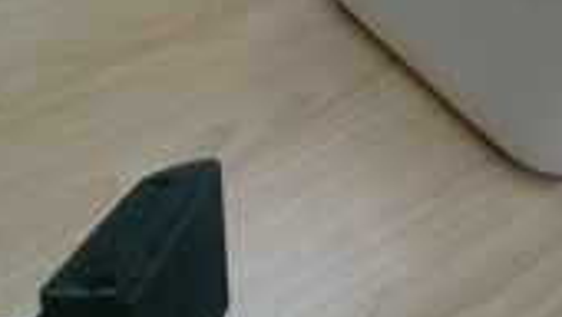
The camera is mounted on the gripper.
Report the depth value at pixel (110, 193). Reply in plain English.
From the viewpoint of this photo, pixel (110, 193) is 26.3 centimetres away.
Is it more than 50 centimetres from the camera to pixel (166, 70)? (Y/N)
N
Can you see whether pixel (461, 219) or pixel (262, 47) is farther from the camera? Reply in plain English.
Of pixel (461, 219) and pixel (262, 47), the one sitting further away is pixel (262, 47).
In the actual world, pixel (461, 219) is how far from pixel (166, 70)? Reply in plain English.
Between pixel (461, 219) and pixel (166, 70), the distance is 13.3 centimetres.
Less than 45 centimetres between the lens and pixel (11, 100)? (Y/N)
Y
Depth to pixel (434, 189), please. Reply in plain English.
Pixel (434, 189) has a depth from the camera of 27.7 centimetres.
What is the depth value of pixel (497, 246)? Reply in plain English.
The distance from the camera to pixel (497, 246) comes out to 26.3 centimetres.
